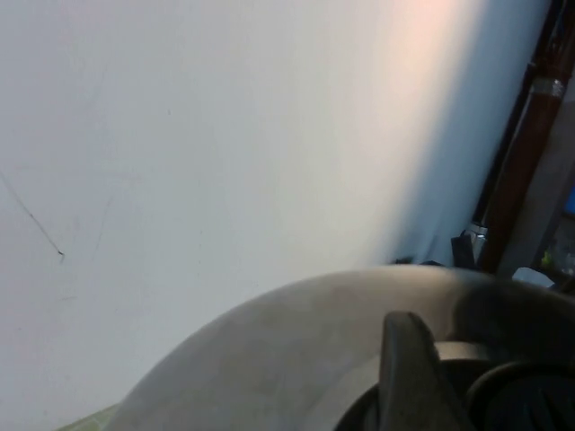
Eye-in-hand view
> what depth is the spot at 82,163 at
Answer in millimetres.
Approx. 527 millimetres
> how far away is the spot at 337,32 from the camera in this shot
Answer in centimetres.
Approx. 77.8 centimetres
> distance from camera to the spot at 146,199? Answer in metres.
Approx. 0.613 metres
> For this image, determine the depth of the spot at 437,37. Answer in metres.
Approx. 1.019 metres
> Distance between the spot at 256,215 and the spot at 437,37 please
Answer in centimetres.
Approx. 51.5 centimetres
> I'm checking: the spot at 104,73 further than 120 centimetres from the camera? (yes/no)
No
